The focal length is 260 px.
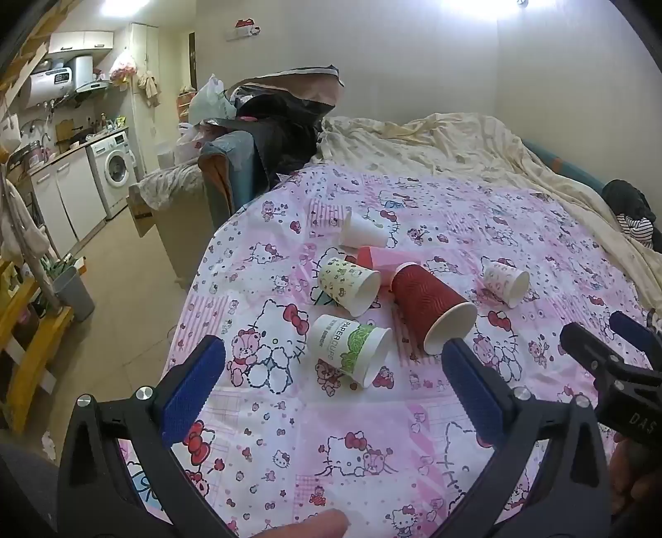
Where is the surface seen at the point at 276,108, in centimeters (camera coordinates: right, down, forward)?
(-24.8, -68.8, 95.0)

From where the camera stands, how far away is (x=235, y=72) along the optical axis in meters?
1.157

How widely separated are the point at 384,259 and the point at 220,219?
1.198 ft

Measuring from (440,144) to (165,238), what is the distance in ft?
4.537

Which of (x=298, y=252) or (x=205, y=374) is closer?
(x=205, y=374)

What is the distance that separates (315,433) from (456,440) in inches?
6.19

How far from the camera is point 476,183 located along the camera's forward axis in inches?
34.33

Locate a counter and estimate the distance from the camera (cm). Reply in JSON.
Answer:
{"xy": [289, 455], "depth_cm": 19.5}

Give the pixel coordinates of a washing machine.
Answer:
[113, 170]

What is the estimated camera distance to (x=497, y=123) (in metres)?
1.144

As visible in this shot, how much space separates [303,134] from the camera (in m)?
1.058

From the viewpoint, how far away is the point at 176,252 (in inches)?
32.49

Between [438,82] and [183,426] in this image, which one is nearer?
[183,426]

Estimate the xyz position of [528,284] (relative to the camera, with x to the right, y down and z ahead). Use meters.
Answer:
(0.389, 0.039, 0.395)

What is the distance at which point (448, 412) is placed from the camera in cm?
24.1

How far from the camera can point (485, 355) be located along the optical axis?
0.297m

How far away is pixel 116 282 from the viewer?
1128 mm

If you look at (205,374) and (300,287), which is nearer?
(205,374)

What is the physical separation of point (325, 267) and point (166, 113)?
334.7 cm
